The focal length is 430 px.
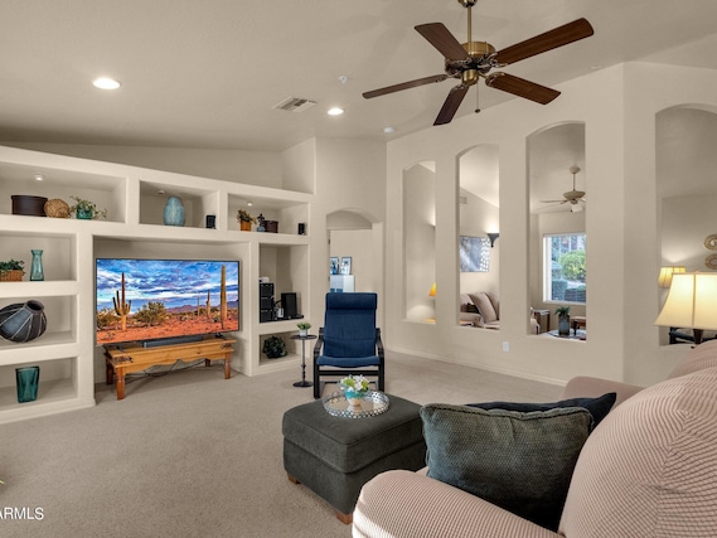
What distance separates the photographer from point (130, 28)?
2.76 meters

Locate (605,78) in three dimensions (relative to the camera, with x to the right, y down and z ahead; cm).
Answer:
(237, -183, 412)

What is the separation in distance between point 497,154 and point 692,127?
2245 mm

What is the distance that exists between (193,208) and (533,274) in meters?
6.52

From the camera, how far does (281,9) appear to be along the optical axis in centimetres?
271

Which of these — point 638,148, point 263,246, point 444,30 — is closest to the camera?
point 444,30

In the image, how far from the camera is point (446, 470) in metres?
1.23

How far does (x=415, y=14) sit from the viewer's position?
9.36 feet

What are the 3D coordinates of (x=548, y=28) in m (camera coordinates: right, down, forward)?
(1.38, -1.75, 3.12)

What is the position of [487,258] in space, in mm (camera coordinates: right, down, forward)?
(2516, -197, 8386)

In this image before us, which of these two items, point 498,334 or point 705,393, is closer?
point 705,393

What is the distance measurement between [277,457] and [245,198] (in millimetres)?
3424

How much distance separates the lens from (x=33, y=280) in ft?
13.0

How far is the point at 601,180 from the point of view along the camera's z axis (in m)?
4.20

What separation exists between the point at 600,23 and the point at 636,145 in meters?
1.37

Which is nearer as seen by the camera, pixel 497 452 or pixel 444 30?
pixel 497 452

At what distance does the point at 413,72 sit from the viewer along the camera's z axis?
145 inches

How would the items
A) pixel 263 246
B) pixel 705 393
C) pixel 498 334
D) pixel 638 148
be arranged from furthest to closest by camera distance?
pixel 263 246 → pixel 498 334 → pixel 638 148 → pixel 705 393

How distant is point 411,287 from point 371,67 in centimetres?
396

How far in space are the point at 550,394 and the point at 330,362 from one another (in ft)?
7.05

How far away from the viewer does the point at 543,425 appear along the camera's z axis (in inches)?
47.1

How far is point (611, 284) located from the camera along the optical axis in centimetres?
411
